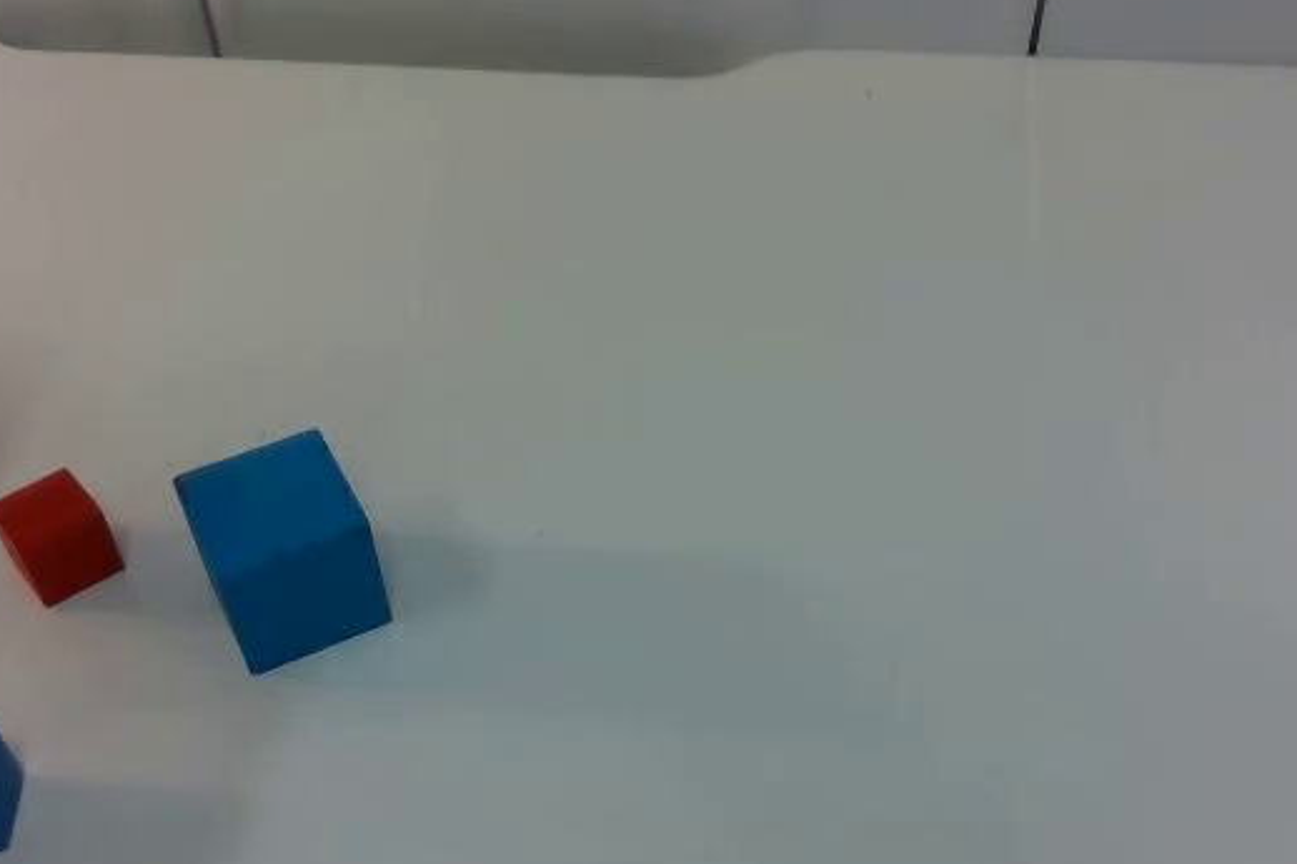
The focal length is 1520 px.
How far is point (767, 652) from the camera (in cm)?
49.3
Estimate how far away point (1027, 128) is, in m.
0.679
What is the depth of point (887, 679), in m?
0.483
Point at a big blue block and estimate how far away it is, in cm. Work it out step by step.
Position in the image: (286, 549)
Opposite edges: (250, 453), (327, 646)
Apparent size = √((327 - 250)² + (646 - 453)²) = 208 px
Real size ≈ 6.6 cm
Distance from the camera = focal length · real size / apparent size = 1520 · 6.6 / 208 = 48.2 cm
